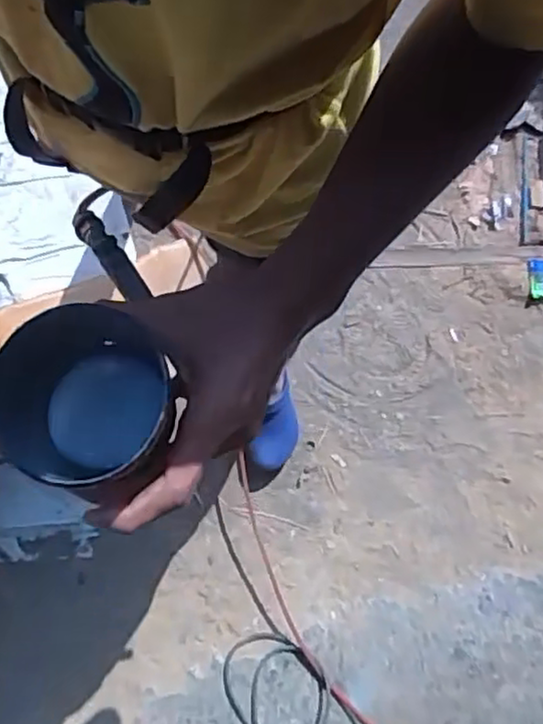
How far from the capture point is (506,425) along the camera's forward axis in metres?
1.403

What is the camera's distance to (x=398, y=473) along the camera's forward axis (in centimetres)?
138.7

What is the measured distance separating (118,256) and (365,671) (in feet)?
3.680

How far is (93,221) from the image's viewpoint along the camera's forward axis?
1.651ft

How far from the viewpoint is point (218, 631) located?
1314mm

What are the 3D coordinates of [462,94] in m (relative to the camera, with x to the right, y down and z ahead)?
(0.113, -0.162, 0.404)

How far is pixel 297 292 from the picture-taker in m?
0.390

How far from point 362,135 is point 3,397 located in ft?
0.874

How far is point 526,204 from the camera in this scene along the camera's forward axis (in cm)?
143.7

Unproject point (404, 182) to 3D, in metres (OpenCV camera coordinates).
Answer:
(0.080, -0.111, 0.412)

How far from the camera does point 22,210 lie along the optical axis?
1.349 meters

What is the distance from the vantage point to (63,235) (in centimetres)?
136.4

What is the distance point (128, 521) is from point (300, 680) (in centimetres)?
108.3

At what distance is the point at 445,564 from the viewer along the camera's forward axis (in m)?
1.342

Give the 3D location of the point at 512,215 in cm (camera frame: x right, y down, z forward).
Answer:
(50.2, -31.4, 143.9)

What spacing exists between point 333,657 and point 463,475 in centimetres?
43.5
